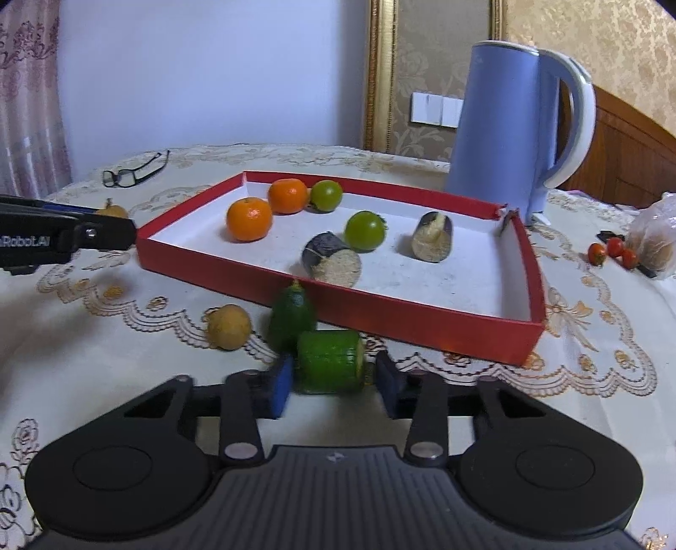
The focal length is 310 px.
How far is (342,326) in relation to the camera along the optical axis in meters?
0.196

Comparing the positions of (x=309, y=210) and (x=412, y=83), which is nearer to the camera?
(x=309, y=210)

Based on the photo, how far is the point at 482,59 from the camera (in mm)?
284

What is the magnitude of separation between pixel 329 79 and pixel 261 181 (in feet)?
2.187

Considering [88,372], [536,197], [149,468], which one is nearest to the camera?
[149,468]

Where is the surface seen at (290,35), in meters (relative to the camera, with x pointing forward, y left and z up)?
(0.742, 0.131, 0.746)

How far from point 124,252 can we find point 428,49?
34.47 inches

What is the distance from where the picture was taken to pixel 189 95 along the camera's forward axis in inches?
33.41

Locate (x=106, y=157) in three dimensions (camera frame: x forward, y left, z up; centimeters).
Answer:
(95.8, 91.8, 50.2)

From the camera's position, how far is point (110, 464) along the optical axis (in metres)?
0.043

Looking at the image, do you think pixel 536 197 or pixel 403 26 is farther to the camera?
pixel 403 26

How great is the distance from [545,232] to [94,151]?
1476 millimetres

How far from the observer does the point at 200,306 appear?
21.0 centimetres

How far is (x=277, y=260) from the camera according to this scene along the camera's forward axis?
0.839ft

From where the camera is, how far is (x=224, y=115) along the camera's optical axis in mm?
891

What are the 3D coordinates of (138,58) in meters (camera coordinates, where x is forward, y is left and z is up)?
(0.754, 0.699, 0.799)

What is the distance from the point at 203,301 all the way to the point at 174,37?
108.0 cm

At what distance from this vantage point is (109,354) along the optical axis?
16.5 centimetres

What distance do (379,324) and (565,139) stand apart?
1.008 metres

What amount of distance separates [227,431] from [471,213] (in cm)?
31.4

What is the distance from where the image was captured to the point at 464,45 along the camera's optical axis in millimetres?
654

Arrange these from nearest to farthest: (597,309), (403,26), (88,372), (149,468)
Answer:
(149,468) < (88,372) < (597,309) < (403,26)

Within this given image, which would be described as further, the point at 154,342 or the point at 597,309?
the point at 597,309
